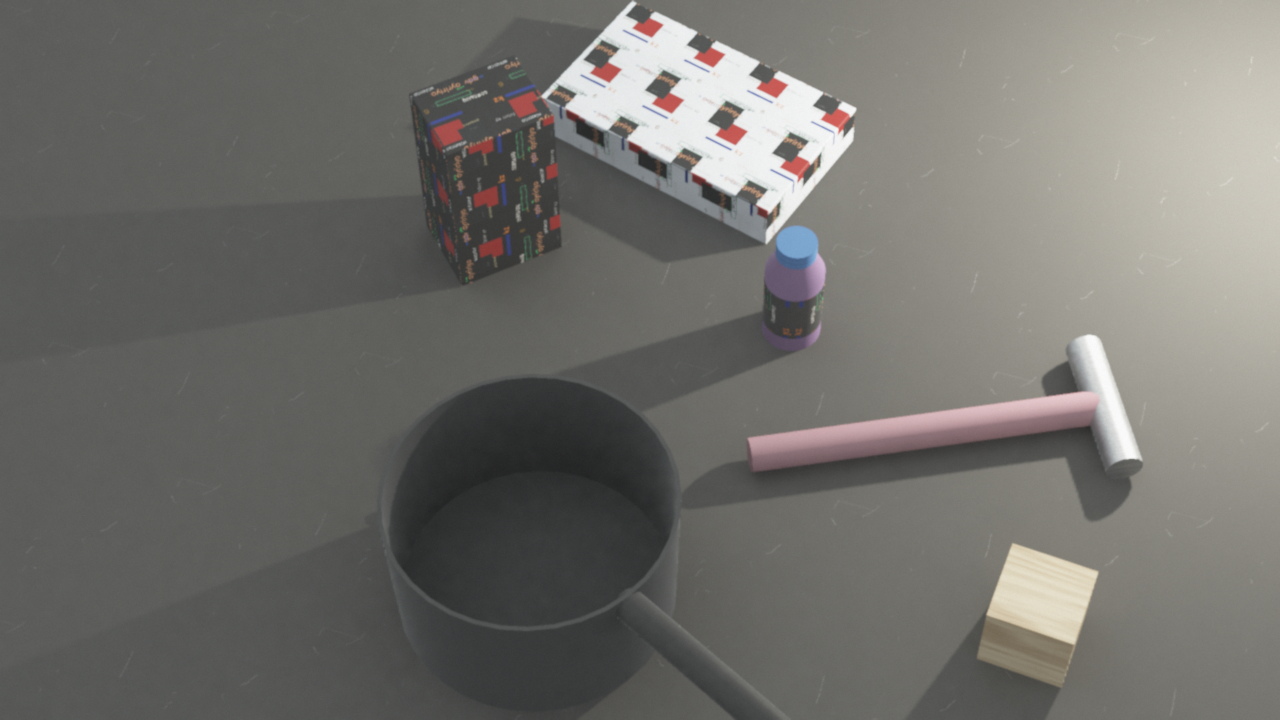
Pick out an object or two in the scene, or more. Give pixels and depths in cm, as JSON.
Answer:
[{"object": "cube", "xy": [1036, 615], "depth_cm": 148.4}, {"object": "box", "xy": [487, 169], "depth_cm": 163.8}]

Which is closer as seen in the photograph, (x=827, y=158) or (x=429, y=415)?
(x=429, y=415)

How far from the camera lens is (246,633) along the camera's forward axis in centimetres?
155.0

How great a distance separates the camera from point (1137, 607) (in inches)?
61.22

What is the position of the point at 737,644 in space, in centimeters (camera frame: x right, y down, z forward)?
(6.7, 19.5, 154.1)

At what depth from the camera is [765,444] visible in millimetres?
1608

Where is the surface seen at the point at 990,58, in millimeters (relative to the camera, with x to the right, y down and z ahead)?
(290, -250, 1865)

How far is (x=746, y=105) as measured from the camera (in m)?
1.783

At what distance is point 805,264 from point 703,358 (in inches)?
4.68

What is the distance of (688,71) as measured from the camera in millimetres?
1805

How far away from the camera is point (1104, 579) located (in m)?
1.569

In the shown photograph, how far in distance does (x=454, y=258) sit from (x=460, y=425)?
20.3 centimetres

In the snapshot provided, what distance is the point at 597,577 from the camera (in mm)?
1569

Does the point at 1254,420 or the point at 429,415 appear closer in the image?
the point at 429,415

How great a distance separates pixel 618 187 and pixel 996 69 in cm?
33.5

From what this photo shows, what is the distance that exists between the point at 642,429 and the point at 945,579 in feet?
0.791

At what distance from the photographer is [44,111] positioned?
1.840 metres

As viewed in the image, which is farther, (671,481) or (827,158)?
(827,158)
